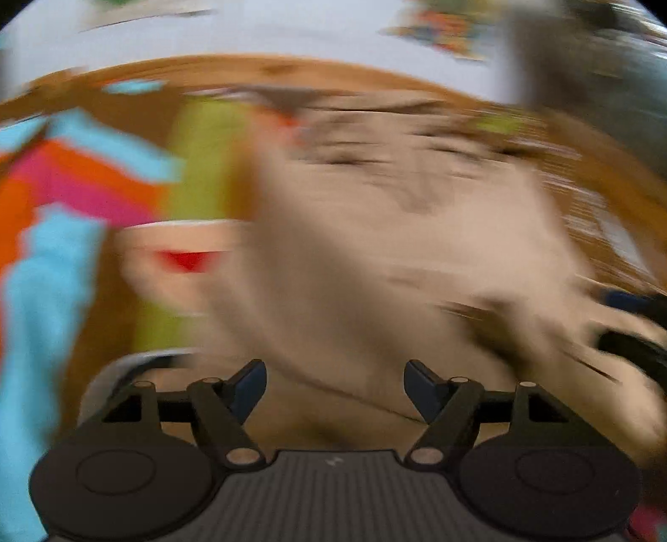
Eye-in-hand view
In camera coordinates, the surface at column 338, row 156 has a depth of 48 centimetres.
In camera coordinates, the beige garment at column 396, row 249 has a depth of 35 centimetres.
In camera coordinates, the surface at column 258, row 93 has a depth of 52 centimetres.
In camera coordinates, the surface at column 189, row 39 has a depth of 45 centimetres.
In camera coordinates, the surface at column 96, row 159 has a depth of 26 centimetres.
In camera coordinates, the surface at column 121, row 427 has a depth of 6 centimetres.
